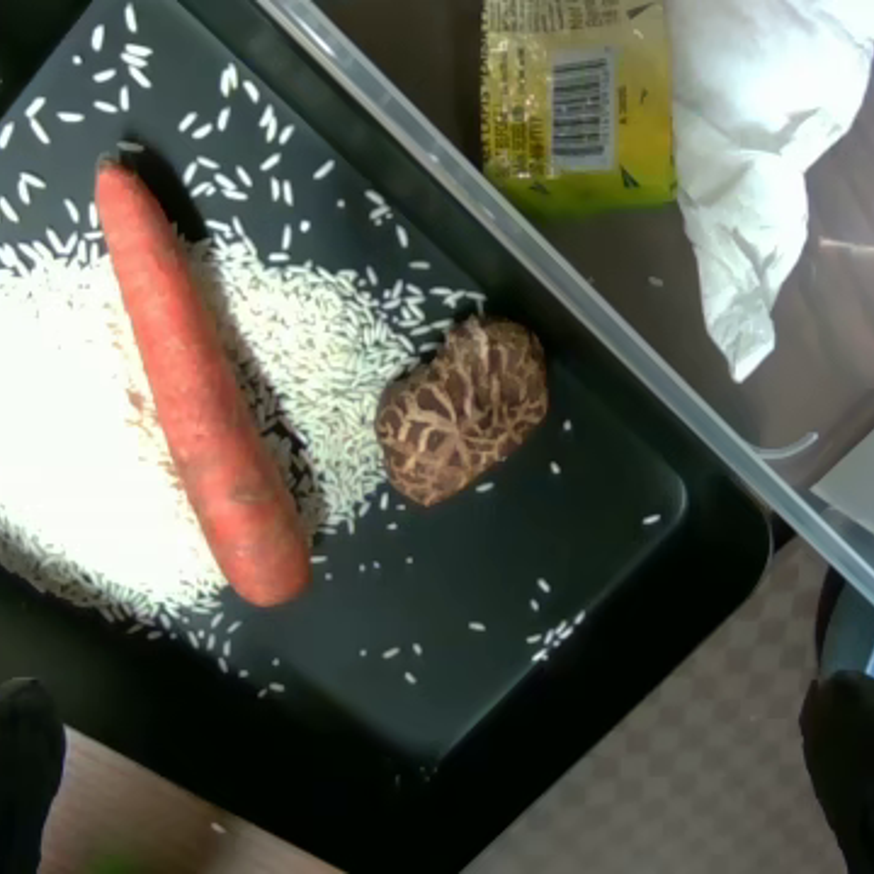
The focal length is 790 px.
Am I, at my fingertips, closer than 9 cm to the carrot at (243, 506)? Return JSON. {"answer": false}
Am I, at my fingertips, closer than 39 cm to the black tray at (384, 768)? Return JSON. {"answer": true}
